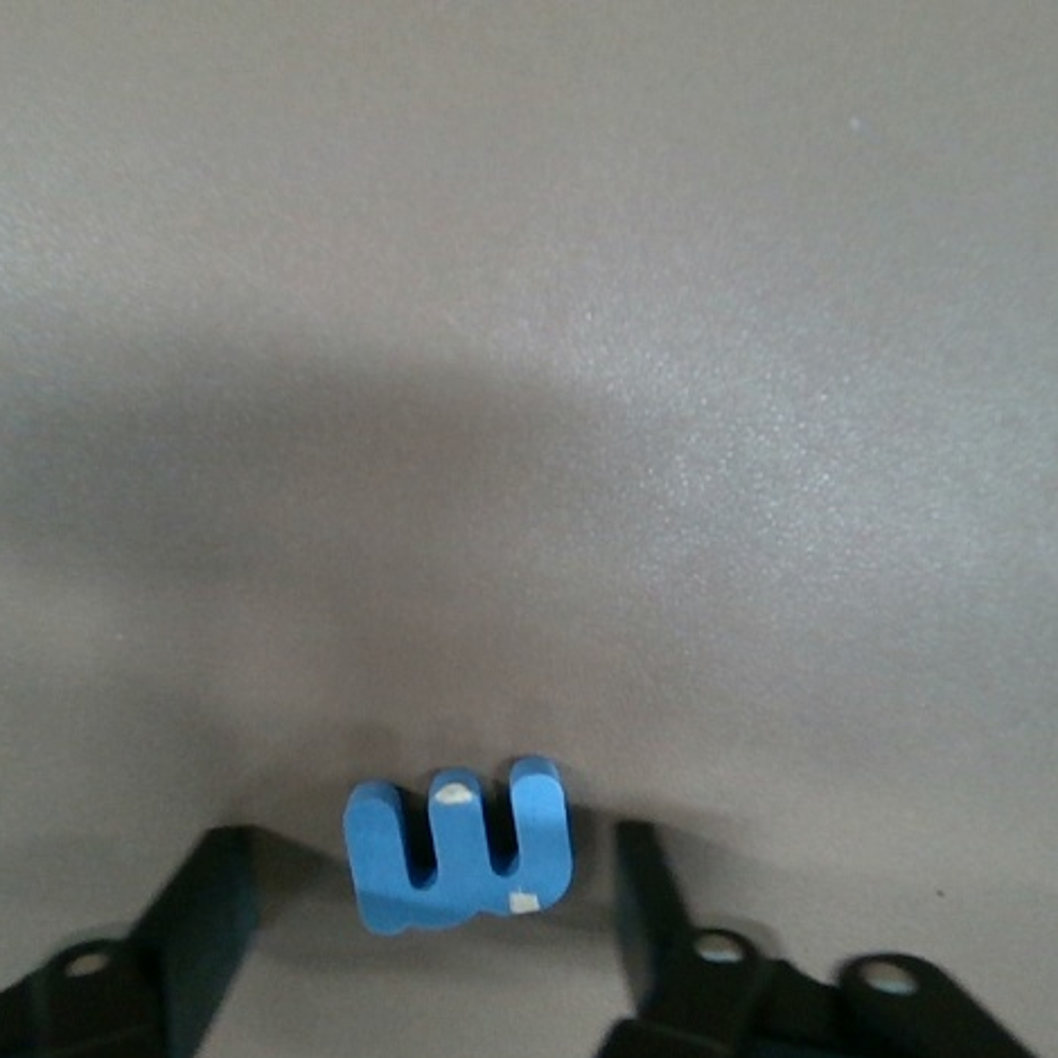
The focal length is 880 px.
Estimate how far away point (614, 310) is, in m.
0.140
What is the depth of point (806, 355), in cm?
14.0
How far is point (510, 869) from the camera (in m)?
0.146
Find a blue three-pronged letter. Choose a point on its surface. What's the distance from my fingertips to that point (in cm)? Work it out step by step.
Where the fingertips would meet: pixel (430, 862), depth ~ 16.4 cm
Blue three-pronged letter: pixel (456, 847), depth ~ 14.3 cm
Ahead = object depth - fingertip depth = 14.3 - 16.4 = -2.1 cm
Right of the fingertips ~ 0.6 cm
Down from the fingertips ~ -1.0 cm
Straight-line distance = sqrt(ahead**2 + right**2 + down**2) = sqrt((-2.1)**2 + 0.6**2 + (-1.0)**2) = 2.4 cm
